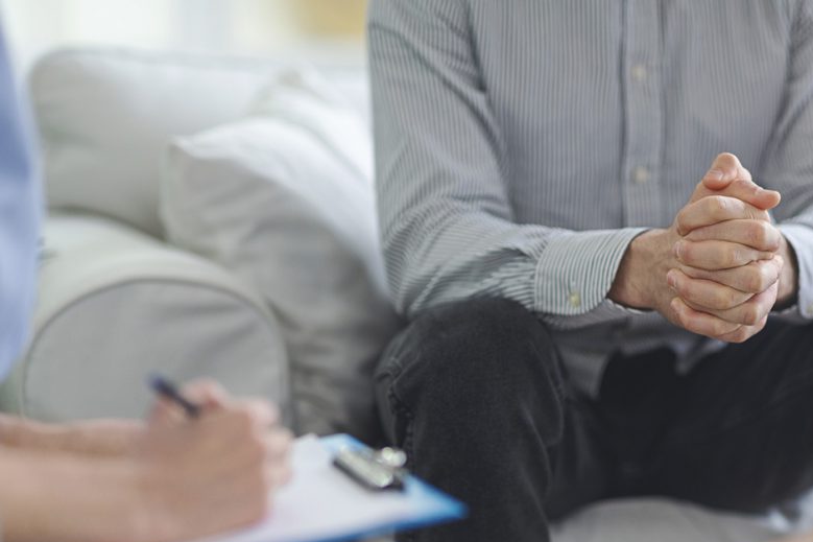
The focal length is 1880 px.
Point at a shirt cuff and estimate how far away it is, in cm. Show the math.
Position in the image: (580, 274)
Opposite edges: (543, 313), (624, 229)
Size in the image = sqrt((624 - 543)^2 + (313 - 229)^2) = 117 px
Real size: about 11.7 cm
Depth = focal length * real size / size in the image = 1880 * 11.7 / 117 = 188.0 cm
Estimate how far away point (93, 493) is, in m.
1.290
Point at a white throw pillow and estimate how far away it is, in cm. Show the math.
Position in the image: (296, 237)
Opposite edges: (256, 105), (365, 438)
Size in the image = sqrt((365 - 256)^2 + (438 - 105)^2) = 350 px
Real size: about 38.8 cm
Depth = focal length * real size / size in the image = 1880 * 38.8 / 350 = 208.4 cm
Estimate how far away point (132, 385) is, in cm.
188.5
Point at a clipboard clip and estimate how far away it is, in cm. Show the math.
Position in the image: (373, 467)
Opposite edges: (333, 458), (406, 473)
Size in the image = sqrt((406 - 333)^2 + (473 - 458)^2) = 75 px
Real size: about 5.5 cm
Depth = focal length * real size / size in the image = 1880 * 5.5 / 75 = 137.9 cm
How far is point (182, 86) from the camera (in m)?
2.425
